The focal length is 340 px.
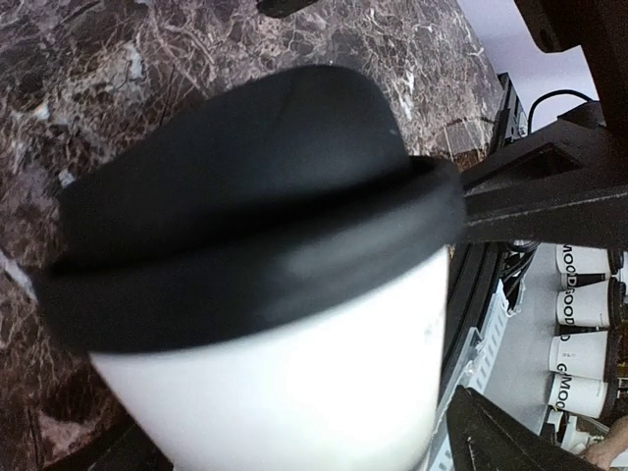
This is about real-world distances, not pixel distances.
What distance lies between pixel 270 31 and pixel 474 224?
12.6 cm

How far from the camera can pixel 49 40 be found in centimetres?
7.8

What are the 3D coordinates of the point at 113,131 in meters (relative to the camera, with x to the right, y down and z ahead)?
(-0.063, -0.034, 0.094)

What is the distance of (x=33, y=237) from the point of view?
0.077 metres

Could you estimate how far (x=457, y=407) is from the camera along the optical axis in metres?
0.089

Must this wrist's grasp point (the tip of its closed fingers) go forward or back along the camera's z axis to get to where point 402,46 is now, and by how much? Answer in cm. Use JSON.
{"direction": "forward", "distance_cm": 12.0}

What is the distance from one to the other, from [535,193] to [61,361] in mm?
140

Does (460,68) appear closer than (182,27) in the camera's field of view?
No

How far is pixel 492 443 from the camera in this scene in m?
0.066

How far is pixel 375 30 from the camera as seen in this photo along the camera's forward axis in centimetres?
19.2

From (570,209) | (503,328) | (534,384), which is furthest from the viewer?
(534,384)

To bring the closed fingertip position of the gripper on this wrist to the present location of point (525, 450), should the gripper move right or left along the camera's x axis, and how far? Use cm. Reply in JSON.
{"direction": "right", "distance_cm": 4.6}

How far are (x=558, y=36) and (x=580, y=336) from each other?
1.826 feet

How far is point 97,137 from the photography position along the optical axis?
0.298 ft

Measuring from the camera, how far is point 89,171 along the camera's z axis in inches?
3.50

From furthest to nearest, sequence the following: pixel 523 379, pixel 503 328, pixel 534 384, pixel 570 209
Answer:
pixel 534 384
pixel 523 379
pixel 503 328
pixel 570 209

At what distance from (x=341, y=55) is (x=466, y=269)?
0.568 ft

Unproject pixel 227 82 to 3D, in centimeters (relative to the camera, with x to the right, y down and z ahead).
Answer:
(-3.1, -6.1, 12.2)

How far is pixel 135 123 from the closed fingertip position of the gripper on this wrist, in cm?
11.0

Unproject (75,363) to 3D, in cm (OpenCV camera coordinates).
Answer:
(-7.0, 3.8, 8.1)

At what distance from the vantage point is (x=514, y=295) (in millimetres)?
304

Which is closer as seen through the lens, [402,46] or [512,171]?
[512,171]

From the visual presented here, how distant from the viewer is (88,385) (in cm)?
8.2

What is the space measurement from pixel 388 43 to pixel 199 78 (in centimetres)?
14.8

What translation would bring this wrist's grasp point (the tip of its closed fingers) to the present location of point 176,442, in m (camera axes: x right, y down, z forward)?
(-0.026, -0.016, -0.042)

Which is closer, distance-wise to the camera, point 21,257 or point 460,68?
point 21,257
